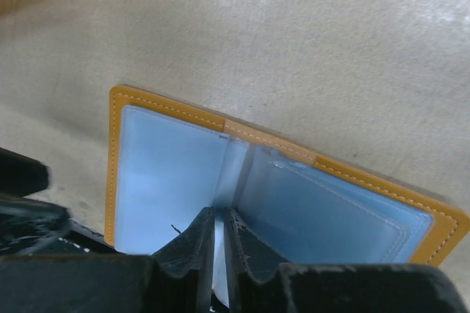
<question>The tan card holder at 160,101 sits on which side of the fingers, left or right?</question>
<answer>left</answer>
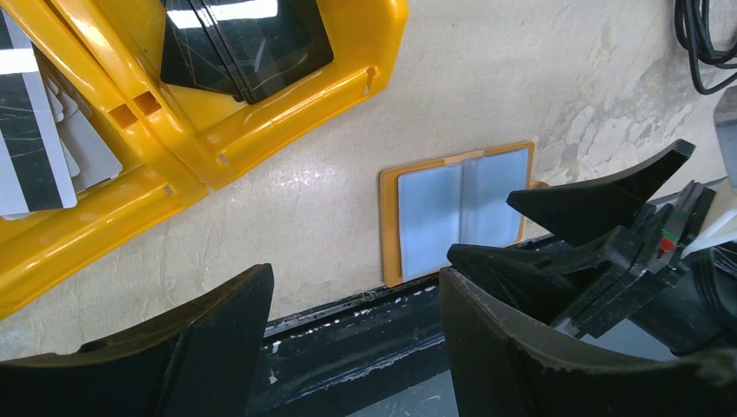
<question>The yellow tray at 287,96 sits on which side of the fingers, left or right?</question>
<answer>left</answer>
